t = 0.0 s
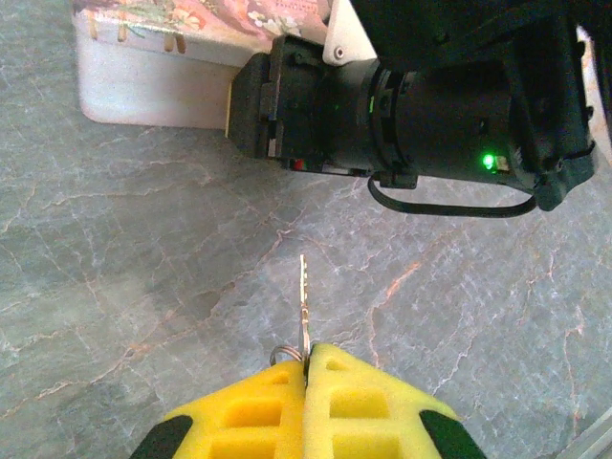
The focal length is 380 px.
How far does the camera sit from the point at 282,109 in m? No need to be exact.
0.19

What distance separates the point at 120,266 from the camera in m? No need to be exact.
0.23

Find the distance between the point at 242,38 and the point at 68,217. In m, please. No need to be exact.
0.15

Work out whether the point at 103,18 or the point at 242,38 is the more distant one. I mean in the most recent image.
point at 242,38

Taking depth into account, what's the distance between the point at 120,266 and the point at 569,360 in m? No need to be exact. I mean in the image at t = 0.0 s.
0.43

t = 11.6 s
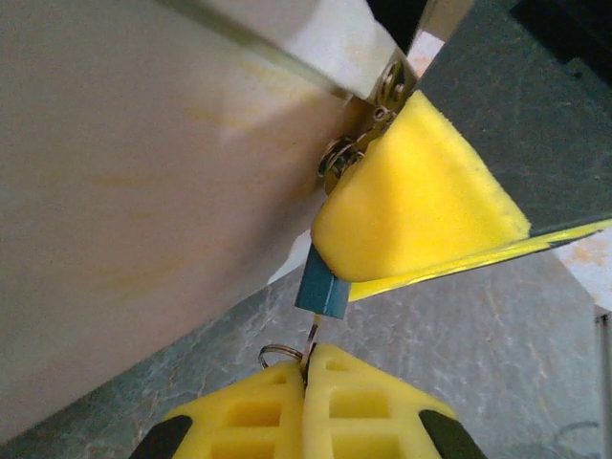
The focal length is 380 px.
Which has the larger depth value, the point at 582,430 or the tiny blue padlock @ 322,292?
point at 582,430

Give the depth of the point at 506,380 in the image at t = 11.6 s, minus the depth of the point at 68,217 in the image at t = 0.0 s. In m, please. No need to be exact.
0.09

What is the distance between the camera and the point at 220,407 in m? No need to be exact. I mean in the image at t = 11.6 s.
0.07

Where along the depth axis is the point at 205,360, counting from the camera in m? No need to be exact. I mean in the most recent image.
0.18

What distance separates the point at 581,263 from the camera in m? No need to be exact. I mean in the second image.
0.63

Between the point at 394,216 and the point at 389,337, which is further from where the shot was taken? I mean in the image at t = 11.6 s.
point at 389,337

